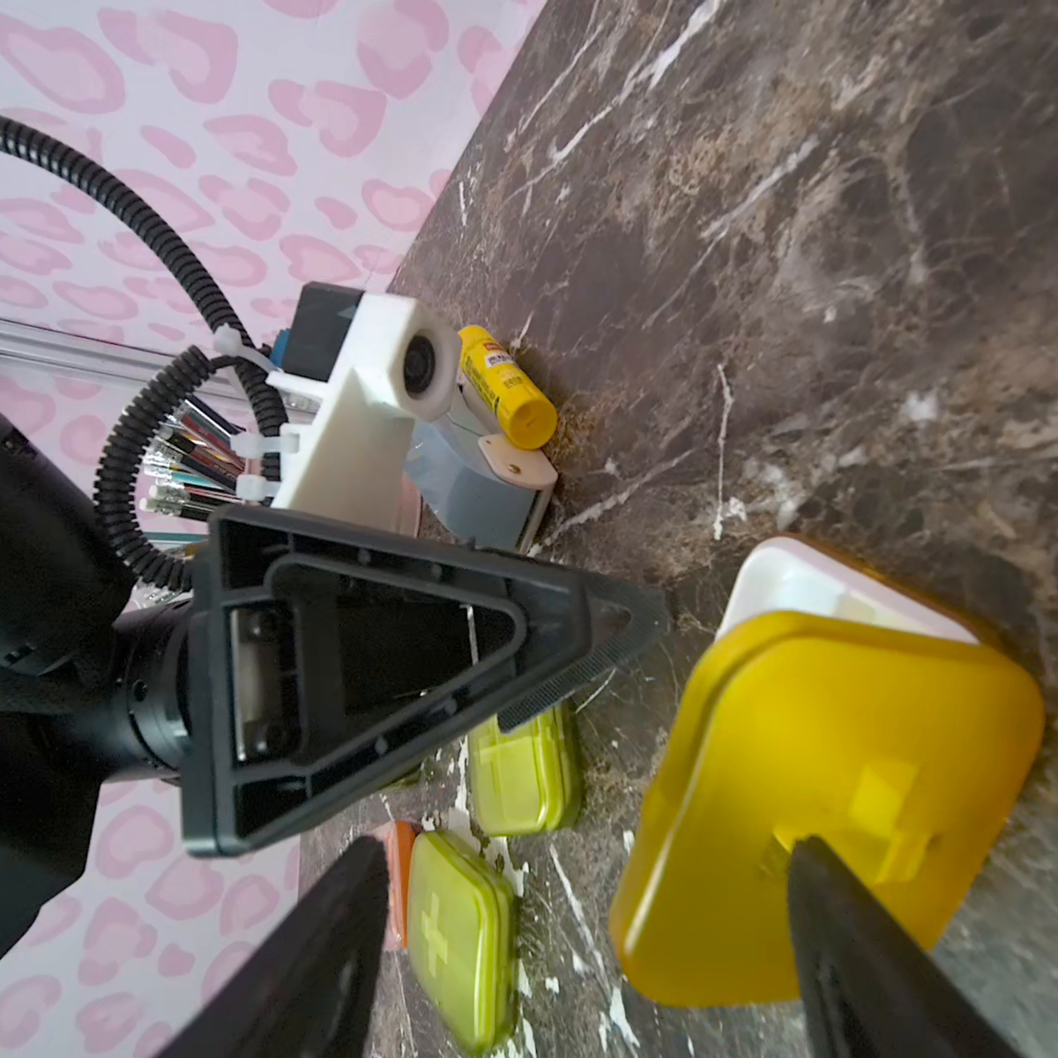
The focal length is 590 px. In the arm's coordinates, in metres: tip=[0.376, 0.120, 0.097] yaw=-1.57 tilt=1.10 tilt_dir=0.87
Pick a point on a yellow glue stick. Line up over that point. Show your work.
Yellow glue stick: pixel (525, 413)
Where the gripper would land: (679, 844)
Error right in the image ≈ -0.153 m
Error up in the image ≈ 0.127 m
Image right, in the arm's axes = (cos(yaw), sin(yaw)) = (cos(-1.57), sin(-1.57)) = (0.001, -1.000)
Image up, in the arm's axes = (-sin(yaw), cos(yaw)) = (1.000, 0.001)
Move = error right × image right + error up × image up = -0.153 × (0.001, -1.000) + 0.127 × (1.000, 0.001) = (0.127, 0.153) m
New position = tip + move = (0.376, 0.120) + (0.127, 0.153) = (0.503, 0.273) m
Length of the move = √(0.127² + 0.153²) = 0.199 m
Already lined up (within 0.02 m)? 0.199 ≥ 0.02, so no
